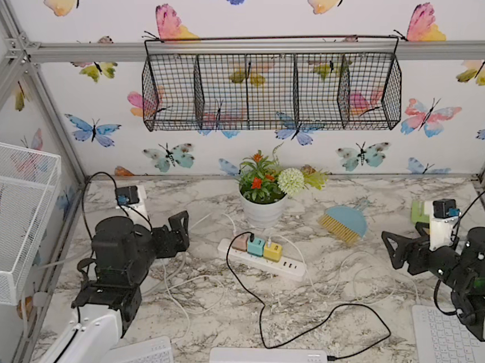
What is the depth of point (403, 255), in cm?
78.1
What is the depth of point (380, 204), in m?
1.176
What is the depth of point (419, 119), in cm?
113.1
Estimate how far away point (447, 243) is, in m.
0.782
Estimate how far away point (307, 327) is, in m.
0.939
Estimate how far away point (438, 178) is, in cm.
124.1
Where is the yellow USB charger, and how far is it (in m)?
(273, 252), 0.993 m
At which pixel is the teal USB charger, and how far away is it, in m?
(256, 247), 1.002 m
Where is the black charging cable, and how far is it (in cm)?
(387, 327), 94.1 cm
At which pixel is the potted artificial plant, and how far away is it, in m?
(264, 188), 1.006 m
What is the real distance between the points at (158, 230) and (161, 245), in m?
0.033
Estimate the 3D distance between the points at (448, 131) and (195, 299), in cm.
80.3
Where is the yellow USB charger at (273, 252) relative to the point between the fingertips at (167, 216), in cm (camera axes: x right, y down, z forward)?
21.4, 8.4, 14.3
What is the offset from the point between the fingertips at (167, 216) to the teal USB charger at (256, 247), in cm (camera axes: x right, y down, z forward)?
17.3, 7.4, 15.2
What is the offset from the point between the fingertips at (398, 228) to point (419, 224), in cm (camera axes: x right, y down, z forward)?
4.4, -0.8, 0.8
